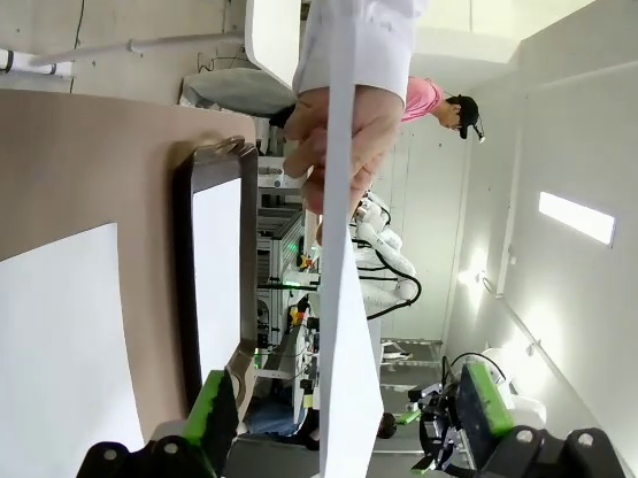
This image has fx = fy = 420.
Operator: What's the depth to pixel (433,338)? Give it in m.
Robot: 5.40 m.
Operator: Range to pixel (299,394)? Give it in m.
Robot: 2.33 m.
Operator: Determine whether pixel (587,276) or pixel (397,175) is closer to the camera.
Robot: Pixel (587,276).
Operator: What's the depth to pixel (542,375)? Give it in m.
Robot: 2.73 m.
